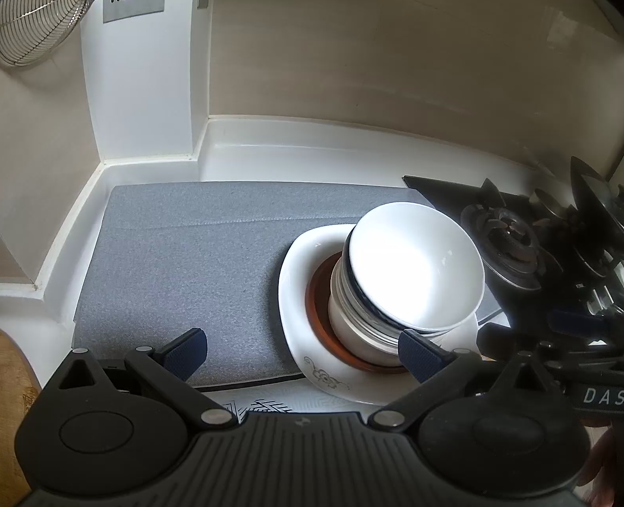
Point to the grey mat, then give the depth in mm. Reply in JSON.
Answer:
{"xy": [187, 253], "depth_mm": 324}

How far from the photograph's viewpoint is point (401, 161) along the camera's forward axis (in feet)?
1.936

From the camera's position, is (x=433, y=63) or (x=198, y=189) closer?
(x=198, y=189)

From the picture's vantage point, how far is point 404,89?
1.632 feet

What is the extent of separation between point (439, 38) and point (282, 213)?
0.459 m

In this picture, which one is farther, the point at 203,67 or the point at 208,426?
the point at 203,67

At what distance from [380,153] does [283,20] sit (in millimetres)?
333

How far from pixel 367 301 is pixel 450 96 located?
54.2cm

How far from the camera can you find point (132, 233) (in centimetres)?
31.9

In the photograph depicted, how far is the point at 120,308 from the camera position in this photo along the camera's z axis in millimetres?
257

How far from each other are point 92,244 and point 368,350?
0.350 meters

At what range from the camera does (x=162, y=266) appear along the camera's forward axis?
30.4 cm

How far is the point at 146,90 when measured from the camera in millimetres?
291

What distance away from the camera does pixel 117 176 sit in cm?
35.8

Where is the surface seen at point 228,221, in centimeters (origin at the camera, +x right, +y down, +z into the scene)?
(-10.9, -4.2, 37.1)

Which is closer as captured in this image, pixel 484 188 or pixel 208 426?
pixel 208 426

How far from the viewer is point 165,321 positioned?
0.264m

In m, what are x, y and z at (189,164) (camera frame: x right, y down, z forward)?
(-0.176, -0.129, 0.386)
